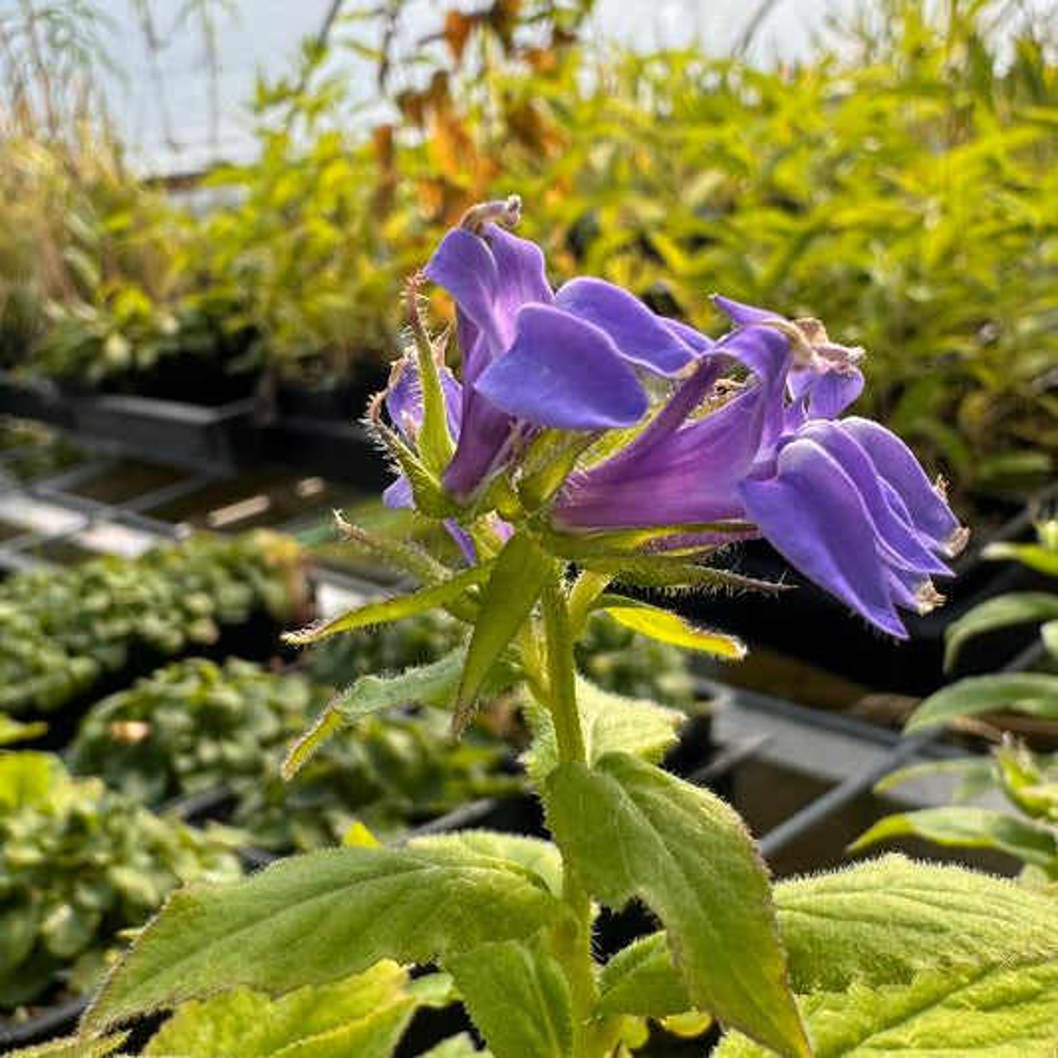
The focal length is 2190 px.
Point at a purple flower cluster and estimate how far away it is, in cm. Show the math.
Pixel: (683, 425)
Endpoints: (425, 274), (957, 548)
Span in the image = √((957 − 425)² + (548 − 274)²) = 598 px
Real span ≈ 4.8 cm
Depth = focal length × real span / span in the image = 2190 × 4.8 / 598 = 17.6 cm
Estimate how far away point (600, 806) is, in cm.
18.0
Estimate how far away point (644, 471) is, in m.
0.181
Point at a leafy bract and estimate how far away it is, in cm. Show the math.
Pixel: (324, 924)
Endpoints: (86, 1015), (538, 880)
Span in the image = √((538 − 86)² + (1015 − 880)²) = 472 px
Real span ≈ 3.9 cm
Depth = focal length × real span / span in the image = 2190 × 3.9 / 472 = 18.1 cm
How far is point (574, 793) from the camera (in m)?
0.183
